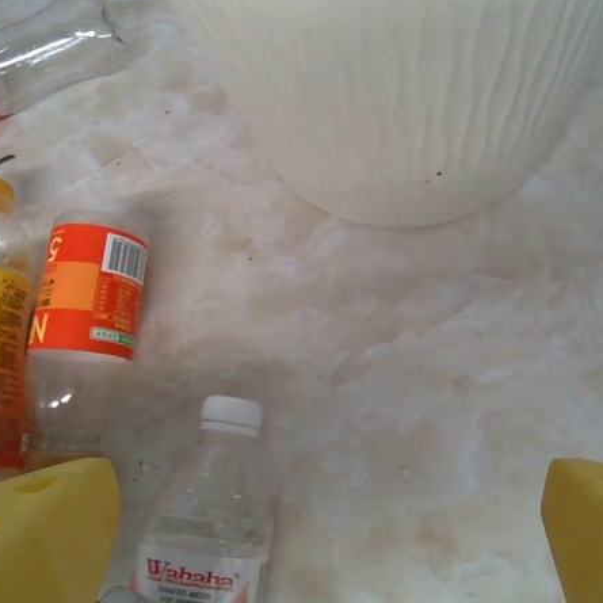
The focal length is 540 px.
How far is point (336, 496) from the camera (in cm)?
29.3
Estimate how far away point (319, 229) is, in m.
0.358
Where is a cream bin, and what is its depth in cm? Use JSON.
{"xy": [396, 75], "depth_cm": 20.6}
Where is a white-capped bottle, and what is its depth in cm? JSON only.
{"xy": [206, 522], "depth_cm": 28.0}
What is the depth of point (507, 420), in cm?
29.3
